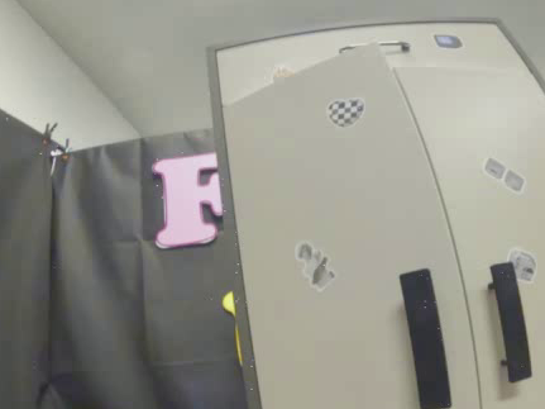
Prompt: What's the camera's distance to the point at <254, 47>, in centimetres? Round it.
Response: 67 cm.

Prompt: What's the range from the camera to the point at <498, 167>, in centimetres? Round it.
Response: 48 cm.

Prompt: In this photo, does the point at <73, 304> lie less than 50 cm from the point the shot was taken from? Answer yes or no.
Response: No.

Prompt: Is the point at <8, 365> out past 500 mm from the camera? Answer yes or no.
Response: Yes.

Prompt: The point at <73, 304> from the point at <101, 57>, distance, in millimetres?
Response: 2028 mm.

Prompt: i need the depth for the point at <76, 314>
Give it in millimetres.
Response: 973 mm.

